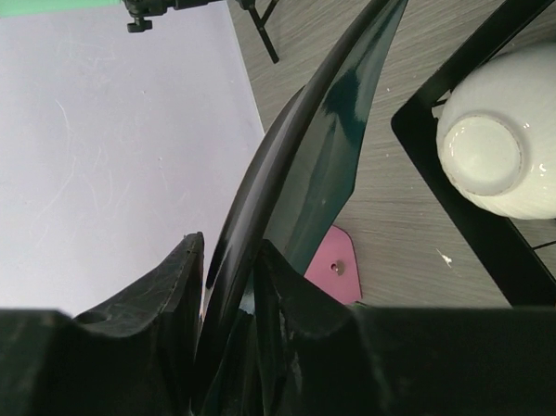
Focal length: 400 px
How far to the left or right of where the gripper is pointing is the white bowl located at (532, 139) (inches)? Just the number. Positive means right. +6.8
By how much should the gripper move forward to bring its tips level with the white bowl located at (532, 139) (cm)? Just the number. 8.9
